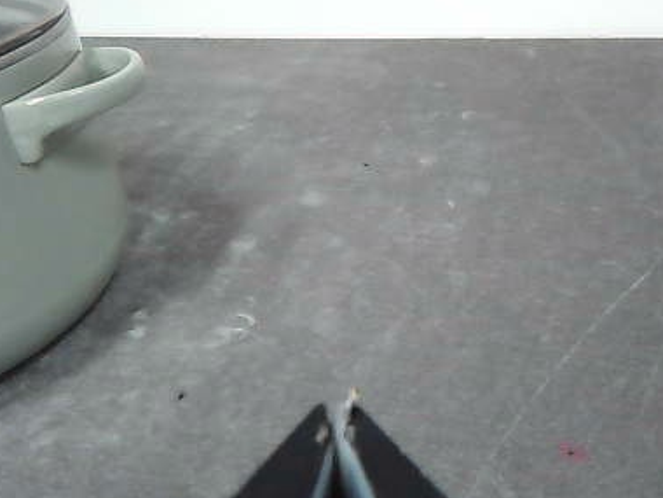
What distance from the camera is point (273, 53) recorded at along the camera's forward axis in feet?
2.491

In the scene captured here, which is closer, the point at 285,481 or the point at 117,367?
the point at 285,481

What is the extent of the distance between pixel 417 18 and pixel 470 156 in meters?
0.291

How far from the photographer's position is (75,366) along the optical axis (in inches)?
13.99

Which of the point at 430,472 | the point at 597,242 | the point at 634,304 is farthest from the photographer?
the point at 597,242

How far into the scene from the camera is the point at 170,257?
435 millimetres

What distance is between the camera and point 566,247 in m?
0.415

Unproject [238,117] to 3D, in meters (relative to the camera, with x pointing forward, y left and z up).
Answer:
(0.616, 0.073, 0.102)

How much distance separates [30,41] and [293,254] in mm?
171

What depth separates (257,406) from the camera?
12.73 inches

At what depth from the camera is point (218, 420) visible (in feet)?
1.041

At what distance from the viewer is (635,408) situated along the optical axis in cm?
30.7

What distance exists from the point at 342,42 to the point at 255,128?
0.220 metres

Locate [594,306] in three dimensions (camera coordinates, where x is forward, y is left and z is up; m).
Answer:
(0.366, -0.122, -0.027)

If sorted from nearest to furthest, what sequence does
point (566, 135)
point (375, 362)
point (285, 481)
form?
1. point (285, 481)
2. point (375, 362)
3. point (566, 135)

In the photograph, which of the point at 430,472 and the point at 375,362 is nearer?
the point at 430,472

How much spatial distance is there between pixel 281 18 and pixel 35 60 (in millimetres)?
512

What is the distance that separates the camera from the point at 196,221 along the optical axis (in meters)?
0.471

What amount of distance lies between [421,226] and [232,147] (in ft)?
0.598

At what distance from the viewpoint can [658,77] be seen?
2.037 ft

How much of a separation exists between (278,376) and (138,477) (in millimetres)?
74

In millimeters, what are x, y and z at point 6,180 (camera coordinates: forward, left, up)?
(306, 125, 26)

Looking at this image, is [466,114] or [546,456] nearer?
[546,456]
